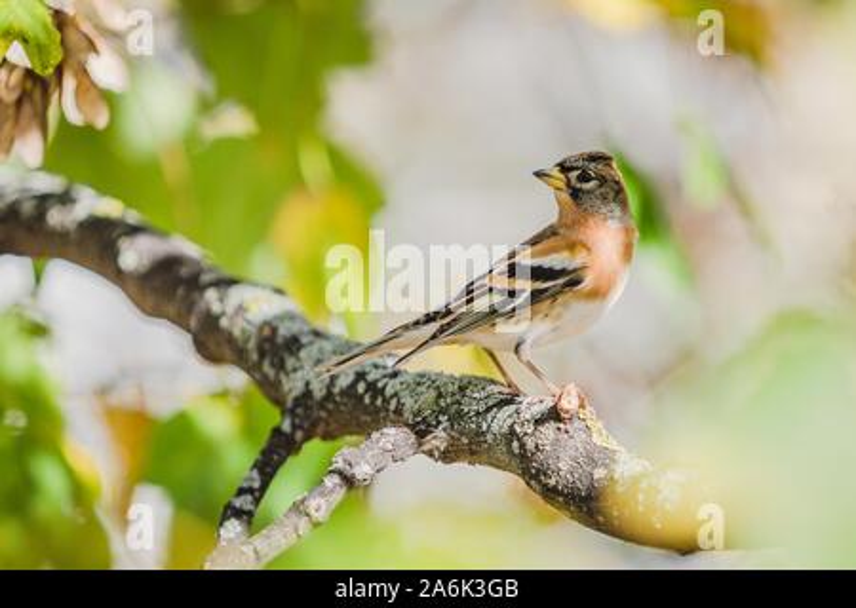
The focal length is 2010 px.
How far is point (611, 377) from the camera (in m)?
0.844
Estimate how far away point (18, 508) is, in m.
0.846
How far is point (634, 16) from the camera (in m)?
0.820
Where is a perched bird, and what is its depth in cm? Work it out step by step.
Position in the image: (535, 282)
Edge pixels: (326, 373), (626, 206)
Apparent size = √((626 - 326)² + (373 - 206)²) = 343 px
Real size ≈ 13.5 cm
Distance from the camera = focal length × real size / apparent size = 2010 × 13.5 / 343 = 79.1 cm
